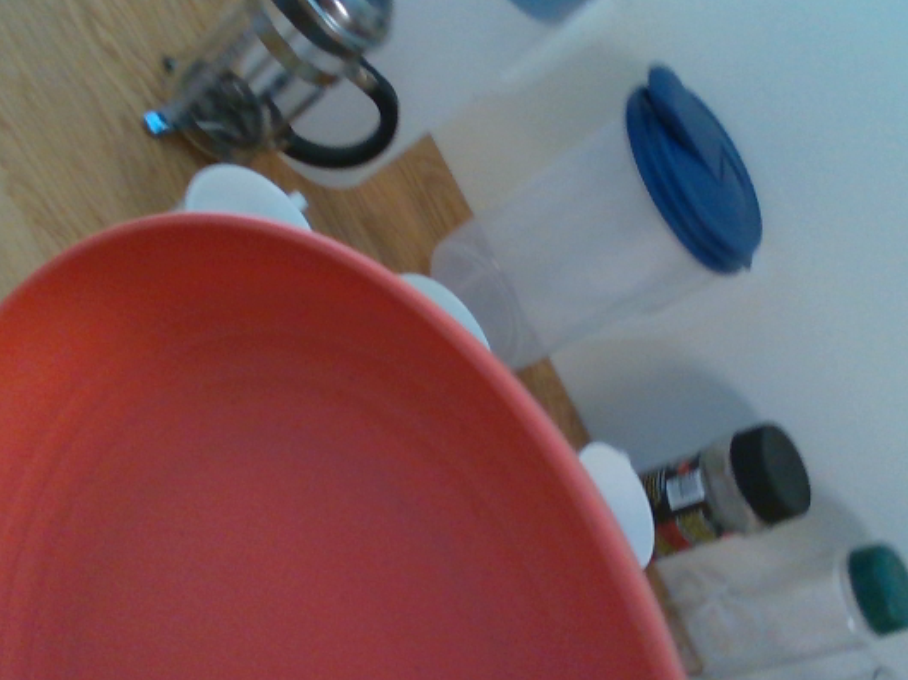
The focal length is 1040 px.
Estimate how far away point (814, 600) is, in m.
0.669
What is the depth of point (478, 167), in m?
0.831
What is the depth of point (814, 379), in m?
0.722
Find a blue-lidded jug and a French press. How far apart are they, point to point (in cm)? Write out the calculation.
Blue-lidded jug: at (624, 230), depth ≈ 64.3 cm
French press: at (288, 40), depth ≈ 56.2 cm
Gap in the image plane ≈ 21.8 cm
Depth gap = 64.3 - 56.2 = 8.1 cm
Straight-line distance = √(gap in the image plane² + depth gap²) = √(21.8² + 8.1²) = 23.3 cm
